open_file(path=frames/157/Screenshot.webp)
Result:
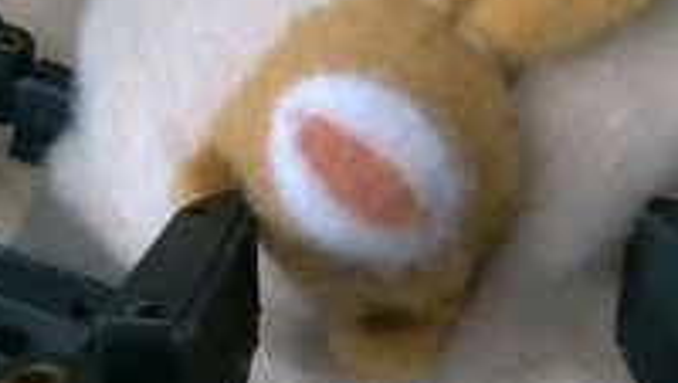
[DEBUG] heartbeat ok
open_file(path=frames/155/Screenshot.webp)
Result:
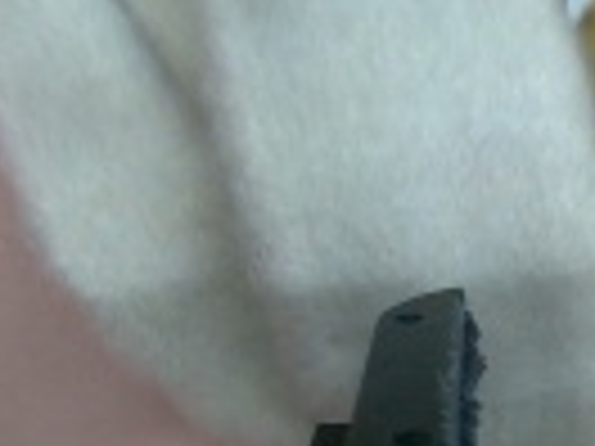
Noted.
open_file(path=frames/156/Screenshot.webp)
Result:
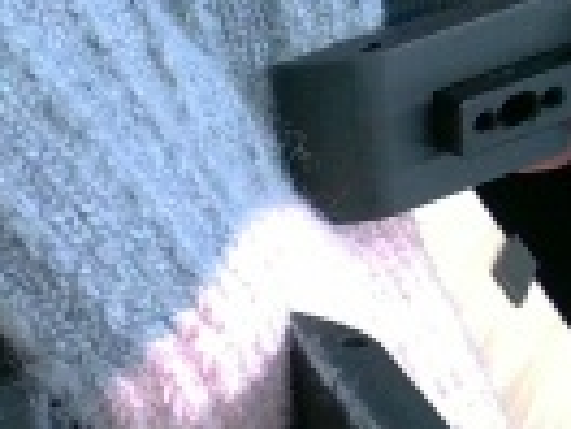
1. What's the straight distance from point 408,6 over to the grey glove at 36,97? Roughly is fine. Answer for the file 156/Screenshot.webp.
8 cm.
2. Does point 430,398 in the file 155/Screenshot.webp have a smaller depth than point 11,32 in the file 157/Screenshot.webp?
Yes.
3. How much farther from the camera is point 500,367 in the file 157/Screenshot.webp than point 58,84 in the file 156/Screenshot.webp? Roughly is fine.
3 cm.
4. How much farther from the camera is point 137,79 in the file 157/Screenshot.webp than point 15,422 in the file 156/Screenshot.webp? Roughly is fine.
4 cm.
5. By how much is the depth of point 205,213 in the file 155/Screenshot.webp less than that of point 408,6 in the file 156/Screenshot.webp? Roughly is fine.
2 cm.
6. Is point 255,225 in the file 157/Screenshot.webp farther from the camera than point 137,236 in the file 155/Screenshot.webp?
No.
